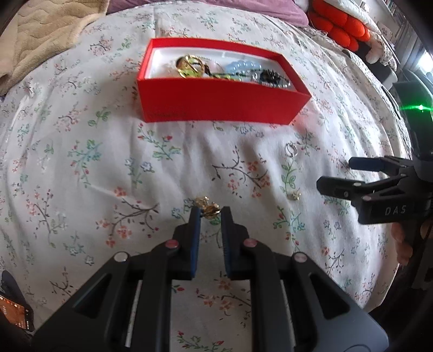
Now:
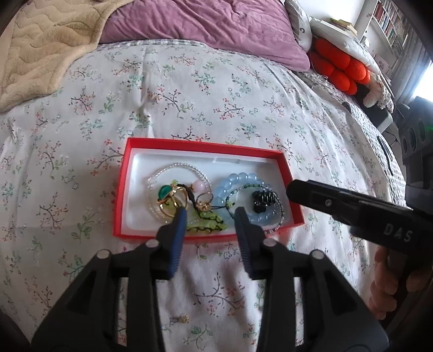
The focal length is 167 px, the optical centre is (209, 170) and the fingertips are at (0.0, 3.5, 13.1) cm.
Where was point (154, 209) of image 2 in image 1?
[174, 74]
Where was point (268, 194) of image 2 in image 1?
[273, 74]
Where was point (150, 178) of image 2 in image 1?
[169, 63]
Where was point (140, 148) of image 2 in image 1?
[159, 46]
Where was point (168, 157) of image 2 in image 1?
[184, 52]
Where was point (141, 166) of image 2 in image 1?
[161, 58]
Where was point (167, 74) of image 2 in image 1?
[176, 19]
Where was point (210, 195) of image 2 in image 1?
[223, 72]
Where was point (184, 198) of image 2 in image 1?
[200, 70]
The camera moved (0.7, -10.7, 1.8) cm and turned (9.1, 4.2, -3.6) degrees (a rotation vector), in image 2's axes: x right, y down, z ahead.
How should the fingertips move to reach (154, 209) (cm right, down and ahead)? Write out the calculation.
Same point in image 1: (174, 74)
Lens distortion: too large to triangulate
Estimated depth: about 14.0 cm
Right of the camera: about -4.9 cm
Down from the camera: about 3.4 cm
Offset = (right, down, depth) - fingertips = (-4.9, 3.4, 14.0) - (0.0, 3.5, 13.1) = (-4.9, -0.1, 0.9) cm
Between the fingers? maybe
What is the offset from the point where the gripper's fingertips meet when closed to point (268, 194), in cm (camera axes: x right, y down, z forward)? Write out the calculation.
Same point in image 1: (273, 74)
Lens distortion: too large to triangulate
Estimated depth: about 16.5 cm
Right of the camera: about 6.1 cm
Down from the camera: about 2.4 cm
Offset = (right, down, depth) - fingertips = (6.1, 2.4, 16.5) - (0.0, 3.5, 13.1) = (6.1, -1.1, 3.4) cm
Between the fingers? no
